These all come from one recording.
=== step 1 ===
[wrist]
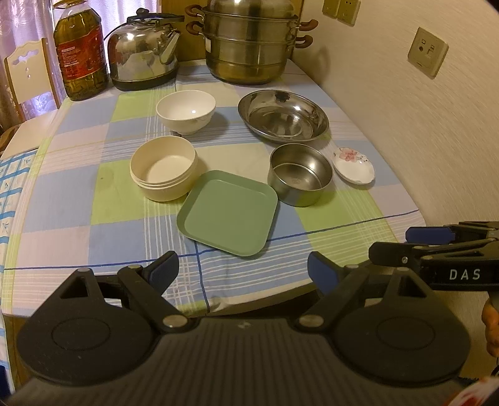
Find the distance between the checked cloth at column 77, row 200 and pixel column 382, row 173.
646 millimetres
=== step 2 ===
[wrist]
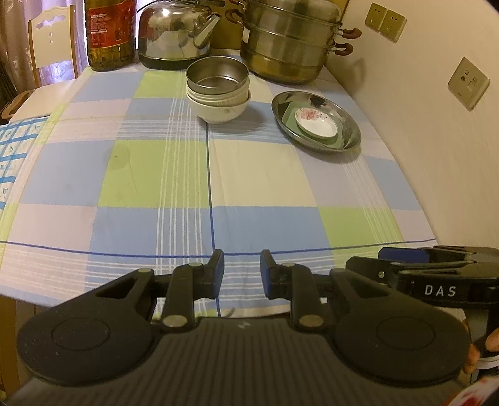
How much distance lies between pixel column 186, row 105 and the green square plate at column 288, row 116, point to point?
231 millimetres
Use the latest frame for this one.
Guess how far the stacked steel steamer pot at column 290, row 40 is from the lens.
485 millimetres
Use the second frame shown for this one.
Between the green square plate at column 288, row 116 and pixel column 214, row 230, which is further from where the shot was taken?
the green square plate at column 288, row 116
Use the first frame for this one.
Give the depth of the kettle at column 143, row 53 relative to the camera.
517 millimetres
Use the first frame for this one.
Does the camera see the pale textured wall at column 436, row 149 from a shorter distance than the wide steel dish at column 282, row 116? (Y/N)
Y
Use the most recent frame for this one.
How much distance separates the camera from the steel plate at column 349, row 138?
473 millimetres
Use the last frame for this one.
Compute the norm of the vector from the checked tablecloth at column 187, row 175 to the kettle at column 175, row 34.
421 millimetres
